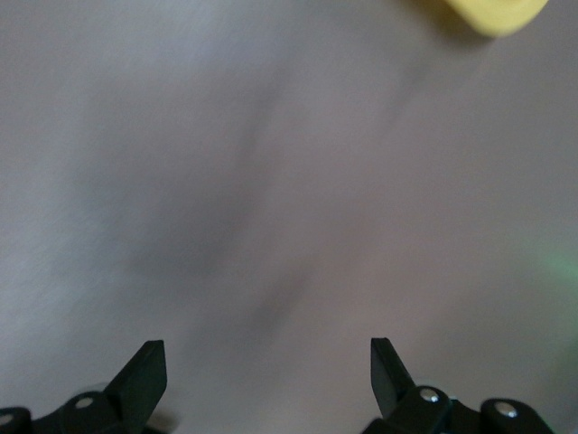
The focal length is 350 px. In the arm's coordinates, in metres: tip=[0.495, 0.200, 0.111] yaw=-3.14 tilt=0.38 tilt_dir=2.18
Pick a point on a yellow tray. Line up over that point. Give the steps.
Yellow tray: at (492, 14)
Where the gripper would land: (241, 236)
Offset right in the picture ≈ 0.162 m
Offset up in the picture ≈ 0.149 m
Picture right, in the arm's axes = (cos(yaw), sin(yaw)) = (cos(-3.14), sin(-3.14)) = (-1.000, -0.002)
Picture up, in the arm's axes = (-sin(yaw), cos(yaw)) = (0.002, -1.000)
Move = offset right × picture right + offset up × picture up = 0.162 × (-1.000, -0.002) + 0.149 × (0.002, -1.000) = (-0.162, -0.149) m
Goal = tip + move = (0.495, 0.200) + (-0.162, -0.149) = (0.333, 0.051) m
Length of the move = √((-0.162)² + (-0.149)²) = 0.220 m
Lined up before the move (within 0.02 m)? 0.220 ≥ 0.02, so no
